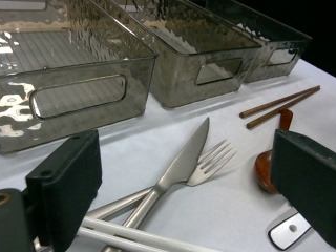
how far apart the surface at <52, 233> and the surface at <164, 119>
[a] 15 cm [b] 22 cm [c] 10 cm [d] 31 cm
[b]
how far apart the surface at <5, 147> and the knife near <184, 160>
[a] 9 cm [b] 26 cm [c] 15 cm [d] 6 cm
[c]
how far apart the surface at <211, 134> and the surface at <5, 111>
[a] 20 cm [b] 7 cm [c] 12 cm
[a]
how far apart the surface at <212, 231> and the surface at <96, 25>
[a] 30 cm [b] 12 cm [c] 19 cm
[a]
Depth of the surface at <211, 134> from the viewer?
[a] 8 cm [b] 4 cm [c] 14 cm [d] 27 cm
[d]
